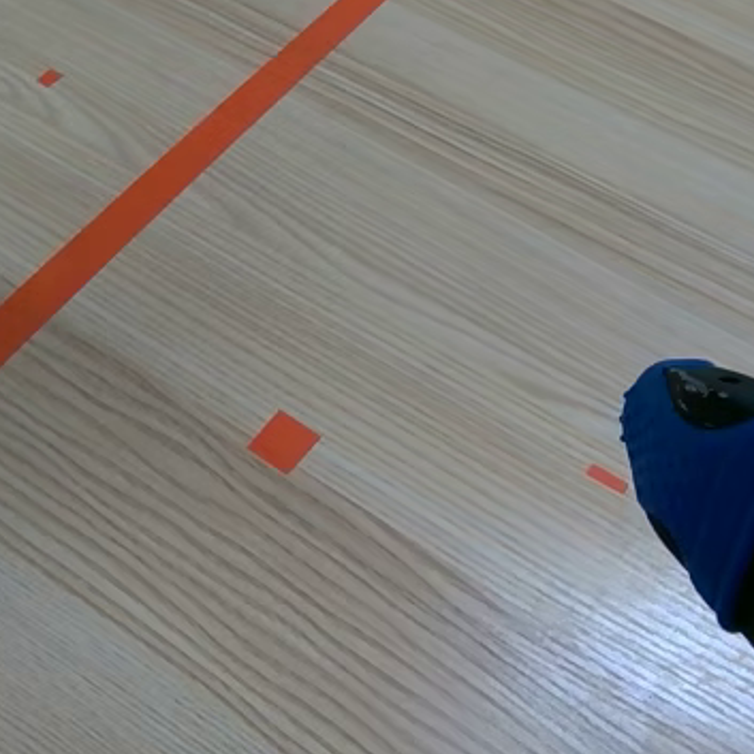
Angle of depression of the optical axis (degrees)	61
